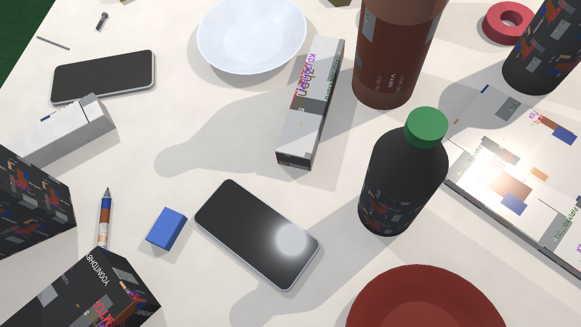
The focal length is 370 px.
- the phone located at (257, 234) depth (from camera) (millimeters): 451
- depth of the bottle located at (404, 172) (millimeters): 310
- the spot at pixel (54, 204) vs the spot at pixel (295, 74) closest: spot at pixel (54, 204)
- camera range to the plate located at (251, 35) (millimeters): 597
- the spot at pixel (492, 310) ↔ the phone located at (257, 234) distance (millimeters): 264
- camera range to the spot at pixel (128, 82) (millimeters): 567
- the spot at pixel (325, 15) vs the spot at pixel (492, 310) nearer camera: spot at pixel (492, 310)
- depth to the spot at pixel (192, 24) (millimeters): 621
